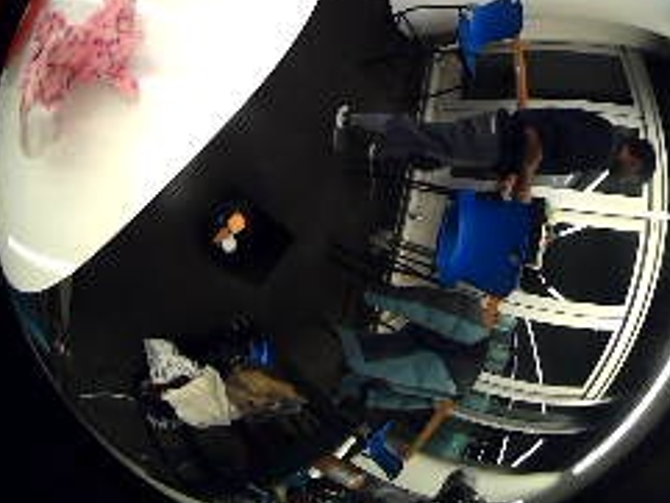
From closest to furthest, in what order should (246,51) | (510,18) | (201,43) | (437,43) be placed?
(201,43) < (246,51) < (510,18) < (437,43)

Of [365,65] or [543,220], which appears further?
[365,65]

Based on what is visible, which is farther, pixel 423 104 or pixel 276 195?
pixel 423 104

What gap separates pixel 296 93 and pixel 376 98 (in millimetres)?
752

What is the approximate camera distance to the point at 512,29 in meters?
0.332

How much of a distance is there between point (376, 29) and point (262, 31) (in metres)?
1.661

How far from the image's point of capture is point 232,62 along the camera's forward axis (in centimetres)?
16.0

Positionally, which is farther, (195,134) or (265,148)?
(265,148)

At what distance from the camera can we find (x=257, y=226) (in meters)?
0.949

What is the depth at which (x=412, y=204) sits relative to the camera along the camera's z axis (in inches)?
83.64

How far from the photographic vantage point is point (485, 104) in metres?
1.434

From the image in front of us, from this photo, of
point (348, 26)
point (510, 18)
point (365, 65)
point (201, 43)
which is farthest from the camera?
point (365, 65)

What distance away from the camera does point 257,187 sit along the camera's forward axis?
0.961m

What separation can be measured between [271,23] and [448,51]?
120.7cm

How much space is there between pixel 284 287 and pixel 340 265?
392 mm

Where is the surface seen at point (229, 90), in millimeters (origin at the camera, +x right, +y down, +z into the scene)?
(-134, -171, 178)

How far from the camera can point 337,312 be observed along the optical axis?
178.6 centimetres

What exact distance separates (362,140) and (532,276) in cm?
184.5

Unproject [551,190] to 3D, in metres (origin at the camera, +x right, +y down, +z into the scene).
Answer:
(1.847, -0.332, 1.132)

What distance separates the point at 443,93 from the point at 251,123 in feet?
4.401

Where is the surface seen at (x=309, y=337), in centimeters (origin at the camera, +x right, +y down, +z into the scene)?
(-20.0, 67.3, 164.0)

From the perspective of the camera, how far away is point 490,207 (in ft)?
2.508

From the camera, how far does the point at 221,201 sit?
0.866 metres
